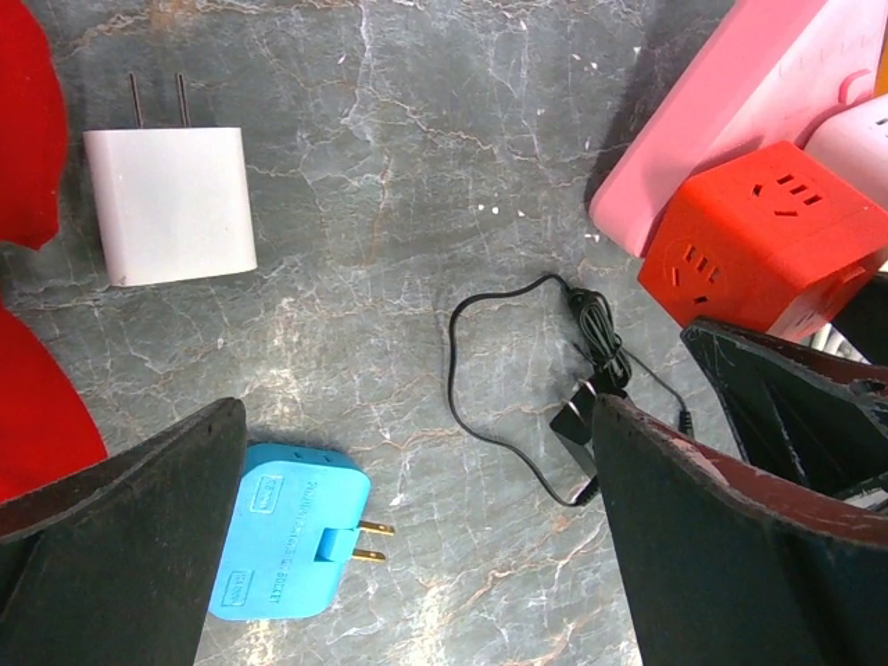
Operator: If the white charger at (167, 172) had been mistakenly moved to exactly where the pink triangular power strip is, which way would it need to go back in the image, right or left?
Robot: left
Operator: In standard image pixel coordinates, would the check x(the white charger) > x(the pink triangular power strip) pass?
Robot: no
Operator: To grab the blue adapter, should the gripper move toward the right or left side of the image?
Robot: left
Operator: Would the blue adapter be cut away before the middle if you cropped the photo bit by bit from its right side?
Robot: no
